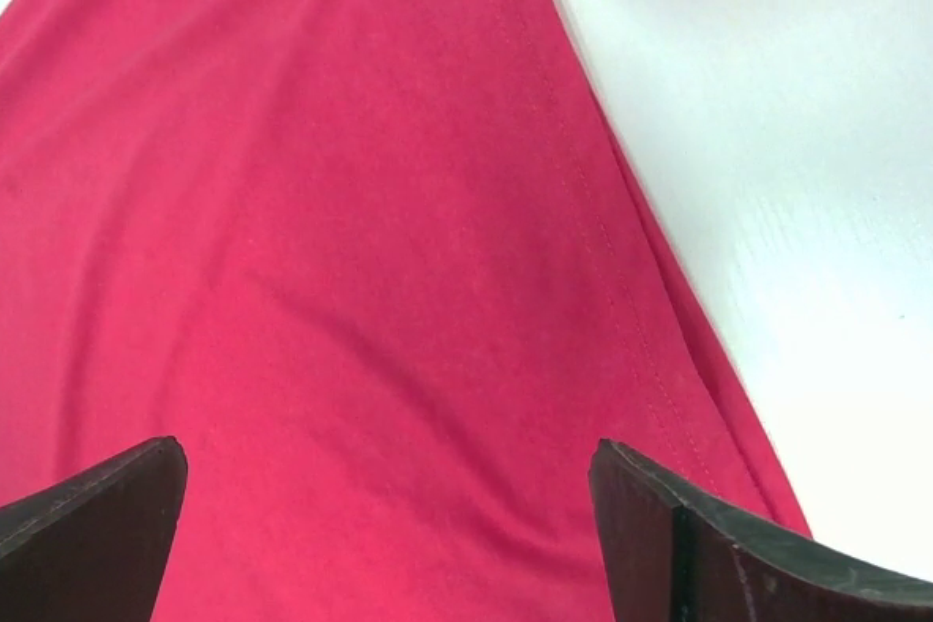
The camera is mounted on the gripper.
Prompt: how far ahead along the gripper direction is the cloth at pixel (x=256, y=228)
Response: 6 inches.

Prompt: The gripper needs to line up with the cloth; what side-to-side move does that take?
Response: 2 inches left.

